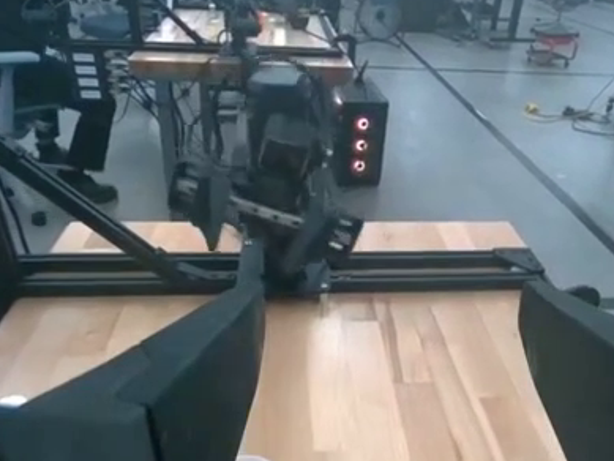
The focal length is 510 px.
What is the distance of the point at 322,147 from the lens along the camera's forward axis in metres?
0.50

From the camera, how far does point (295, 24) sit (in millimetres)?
2346

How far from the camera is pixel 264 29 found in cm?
228.3

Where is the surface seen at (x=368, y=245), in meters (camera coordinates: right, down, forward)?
(0.100, 0.024, 0.814)

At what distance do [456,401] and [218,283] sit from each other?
34.3 cm

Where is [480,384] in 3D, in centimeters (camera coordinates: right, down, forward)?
(20.1, 17.8, 57.4)

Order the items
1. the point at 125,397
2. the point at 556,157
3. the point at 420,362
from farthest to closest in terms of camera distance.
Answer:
1. the point at 556,157
2. the point at 420,362
3. the point at 125,397

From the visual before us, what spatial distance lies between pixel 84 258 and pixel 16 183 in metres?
0.13

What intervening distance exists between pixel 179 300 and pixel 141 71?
4.429ft

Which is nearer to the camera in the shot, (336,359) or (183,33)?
(336,359)

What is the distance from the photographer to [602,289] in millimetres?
2126

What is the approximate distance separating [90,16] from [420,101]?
9.603ft

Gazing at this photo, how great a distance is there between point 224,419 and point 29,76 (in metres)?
2.15

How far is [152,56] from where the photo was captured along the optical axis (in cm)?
185.7

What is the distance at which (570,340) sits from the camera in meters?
0.08

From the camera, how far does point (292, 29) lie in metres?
2.31

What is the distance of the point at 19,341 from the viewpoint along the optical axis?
628mm

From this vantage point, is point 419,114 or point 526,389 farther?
point 419,114

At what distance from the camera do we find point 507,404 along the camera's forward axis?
0.55 m

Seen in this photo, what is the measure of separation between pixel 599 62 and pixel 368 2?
2.44 m

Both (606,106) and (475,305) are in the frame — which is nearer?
(475,305)

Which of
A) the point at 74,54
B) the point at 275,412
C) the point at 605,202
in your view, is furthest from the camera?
the point at 605,202

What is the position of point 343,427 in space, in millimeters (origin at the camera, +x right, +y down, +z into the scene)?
(38, 203, 525)
